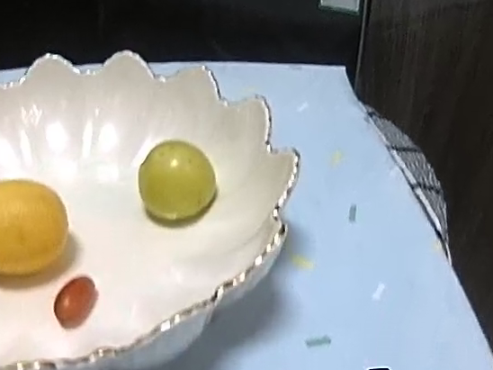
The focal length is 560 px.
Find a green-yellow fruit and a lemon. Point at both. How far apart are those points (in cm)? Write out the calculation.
Green-yellow fruit: at (177, 175), depth ≈ 32.8 cm
Lemon: at (13, 223), depth ≈ 28.7 cm
Gap across the image ≈ 9.2 cm
Depth gap = 32.8 - 28.7 = 4.1 cm
Total distance = √(gap across the image² + depth gap²) = √(9.2² + 4.1²) = 10.1 cm
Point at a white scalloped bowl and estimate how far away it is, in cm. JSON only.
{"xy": [73, 130], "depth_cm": 40.0}
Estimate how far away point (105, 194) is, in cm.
37.5
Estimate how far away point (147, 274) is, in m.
0.317
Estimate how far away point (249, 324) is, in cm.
29.2
